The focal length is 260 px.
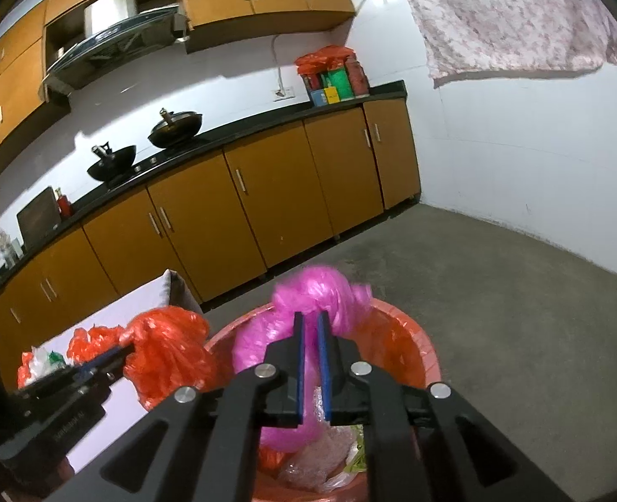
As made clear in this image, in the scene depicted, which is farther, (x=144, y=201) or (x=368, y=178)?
(x=368, y=178)

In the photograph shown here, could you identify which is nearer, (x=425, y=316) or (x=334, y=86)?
(x=425, y=316)

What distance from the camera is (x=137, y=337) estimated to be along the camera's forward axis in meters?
0.128

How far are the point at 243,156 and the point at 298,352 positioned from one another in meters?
1.145

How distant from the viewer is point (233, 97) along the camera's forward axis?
143.9cm

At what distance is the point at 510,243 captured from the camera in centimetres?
101.7

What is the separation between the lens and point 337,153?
4.208ft

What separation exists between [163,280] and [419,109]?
157.9 cm

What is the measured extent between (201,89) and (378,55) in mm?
1182

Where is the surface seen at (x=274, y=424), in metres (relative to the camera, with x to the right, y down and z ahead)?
(-0.010, 0.049, 0.061)

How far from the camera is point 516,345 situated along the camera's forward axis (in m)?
0.582

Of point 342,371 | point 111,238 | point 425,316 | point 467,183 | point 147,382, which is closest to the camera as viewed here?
point 342,371

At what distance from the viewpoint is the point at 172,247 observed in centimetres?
107.1

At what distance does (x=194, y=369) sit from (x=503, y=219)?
1.543 metres

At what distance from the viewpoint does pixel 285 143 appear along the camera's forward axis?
1.154 m

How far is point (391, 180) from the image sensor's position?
1.487 metres

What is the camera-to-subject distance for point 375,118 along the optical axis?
1299 millimetres

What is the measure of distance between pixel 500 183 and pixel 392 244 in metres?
0.712

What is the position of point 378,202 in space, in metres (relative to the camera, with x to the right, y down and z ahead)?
(0.423, -0.293, 1.505)

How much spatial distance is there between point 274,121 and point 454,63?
3.235ft

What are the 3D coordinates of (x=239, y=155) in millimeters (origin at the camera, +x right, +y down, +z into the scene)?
(-310, -431, 1082)

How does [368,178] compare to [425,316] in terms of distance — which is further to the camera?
[368,178]

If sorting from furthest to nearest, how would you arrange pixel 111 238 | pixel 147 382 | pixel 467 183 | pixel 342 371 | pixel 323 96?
1. pixel 323 96
2. pixel 467 183
3. pixel 111 238
4. pixel 147 382
5. pixel 342 371
